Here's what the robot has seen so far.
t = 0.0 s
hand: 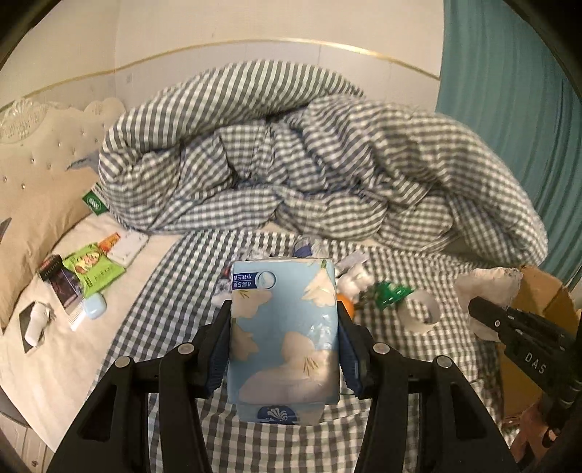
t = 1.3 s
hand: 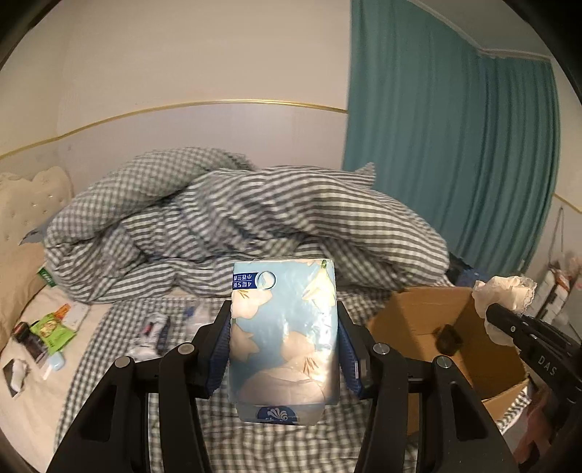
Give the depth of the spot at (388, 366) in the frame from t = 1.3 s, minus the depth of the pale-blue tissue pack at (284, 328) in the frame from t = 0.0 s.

-3.2 cm

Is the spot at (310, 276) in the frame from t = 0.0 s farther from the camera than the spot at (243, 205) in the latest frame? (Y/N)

N

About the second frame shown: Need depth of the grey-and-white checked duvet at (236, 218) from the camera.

about 48.3 cm

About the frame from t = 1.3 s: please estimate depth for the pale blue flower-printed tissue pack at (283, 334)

about 9.1 cm

